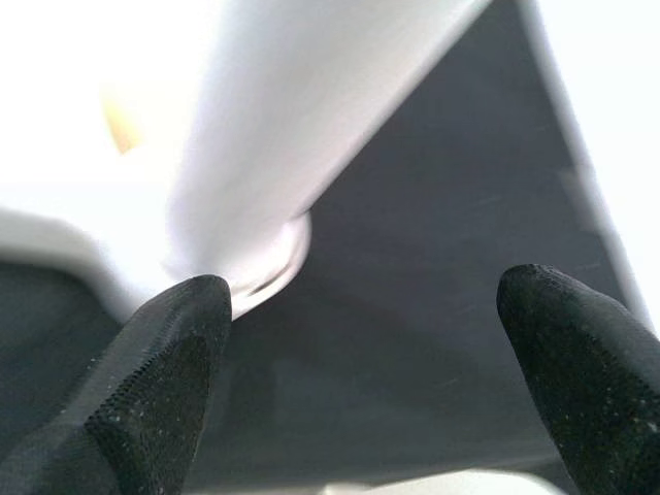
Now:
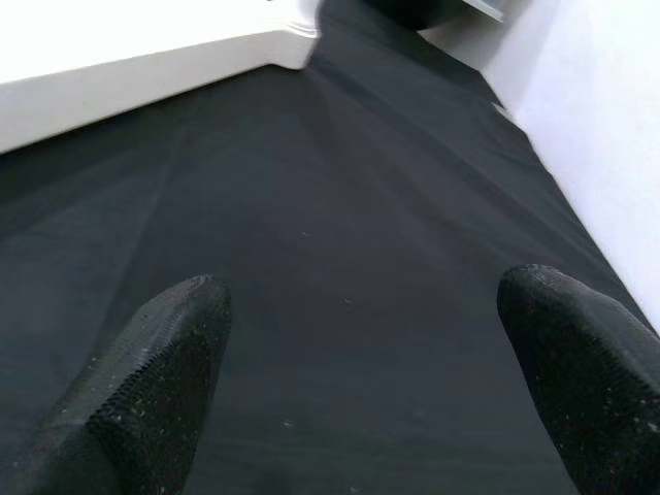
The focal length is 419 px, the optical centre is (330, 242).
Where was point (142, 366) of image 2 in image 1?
on the gripper
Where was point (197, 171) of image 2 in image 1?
out of view
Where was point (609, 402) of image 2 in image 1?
on the gripper
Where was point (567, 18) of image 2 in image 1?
out of view
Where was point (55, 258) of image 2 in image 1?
out of view
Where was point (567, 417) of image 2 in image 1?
on the gripper
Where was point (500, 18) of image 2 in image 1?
out of view
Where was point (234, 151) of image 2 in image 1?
out of view
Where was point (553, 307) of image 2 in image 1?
on the gripper
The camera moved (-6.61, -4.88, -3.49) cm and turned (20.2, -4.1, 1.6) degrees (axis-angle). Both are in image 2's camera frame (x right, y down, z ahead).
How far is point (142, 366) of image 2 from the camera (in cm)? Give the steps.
Match in image 1: it moves with the camera, so can't triangulate
Depth: about 6.4 cm
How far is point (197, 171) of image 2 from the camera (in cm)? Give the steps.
Match in image 1: out of view, so can't triangulate
Depth: about 25.4 cm
